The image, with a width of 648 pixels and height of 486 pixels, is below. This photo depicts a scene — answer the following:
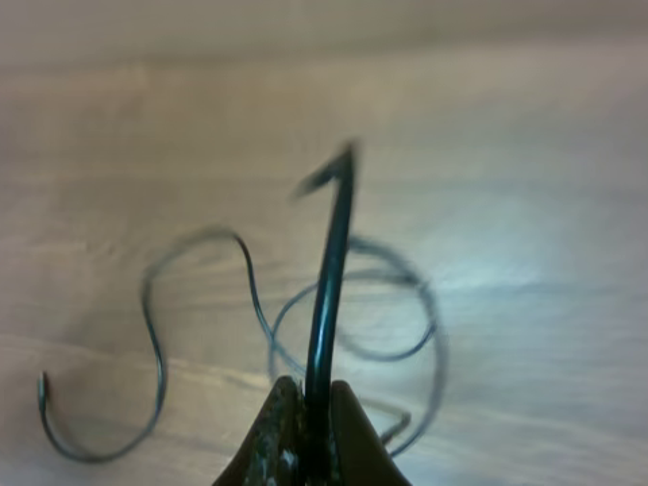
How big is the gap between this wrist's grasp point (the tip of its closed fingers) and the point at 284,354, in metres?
0.358

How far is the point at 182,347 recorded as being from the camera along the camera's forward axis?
47.4 cm

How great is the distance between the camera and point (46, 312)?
0.533 metres

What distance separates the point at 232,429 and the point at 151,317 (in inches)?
6.10

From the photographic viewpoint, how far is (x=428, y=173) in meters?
0.446

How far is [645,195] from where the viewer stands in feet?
1.271

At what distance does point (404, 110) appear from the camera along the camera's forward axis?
46.9 centimetres

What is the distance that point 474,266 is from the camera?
1.353 feet

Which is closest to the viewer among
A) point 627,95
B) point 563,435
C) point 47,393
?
point 563,435

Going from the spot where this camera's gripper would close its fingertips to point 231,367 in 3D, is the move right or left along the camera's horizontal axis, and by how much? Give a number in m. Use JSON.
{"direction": "left", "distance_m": 0.095}

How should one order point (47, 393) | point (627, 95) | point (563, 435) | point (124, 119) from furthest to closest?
point (124, 119)
point (47, 393)
point (627, 95)
point (563, 435)

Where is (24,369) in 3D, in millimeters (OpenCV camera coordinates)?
(-359, 152, 522)

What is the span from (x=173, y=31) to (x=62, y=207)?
0.265 meters

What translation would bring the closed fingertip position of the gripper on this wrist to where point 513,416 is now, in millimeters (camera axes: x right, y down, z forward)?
(164, 115, 281)

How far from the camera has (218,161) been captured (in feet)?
1.697

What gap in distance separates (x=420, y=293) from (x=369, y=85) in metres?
0.238

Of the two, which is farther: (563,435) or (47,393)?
(47,393)

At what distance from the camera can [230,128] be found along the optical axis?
1.717 feet

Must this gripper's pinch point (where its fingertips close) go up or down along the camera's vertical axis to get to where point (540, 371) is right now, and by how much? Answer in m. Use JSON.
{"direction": "down", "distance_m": 0.077}

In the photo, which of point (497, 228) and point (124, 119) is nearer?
point (497, 228)

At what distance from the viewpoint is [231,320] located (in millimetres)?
466

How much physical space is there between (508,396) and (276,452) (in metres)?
0.373

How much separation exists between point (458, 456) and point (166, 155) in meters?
0.457

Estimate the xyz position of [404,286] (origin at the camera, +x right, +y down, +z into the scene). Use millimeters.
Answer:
(78, 42, 426)

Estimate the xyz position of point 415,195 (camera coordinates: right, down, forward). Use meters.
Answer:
(0.092, -0.049, 0.444)

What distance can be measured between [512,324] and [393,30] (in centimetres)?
33.2

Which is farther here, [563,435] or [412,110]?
[412,110]
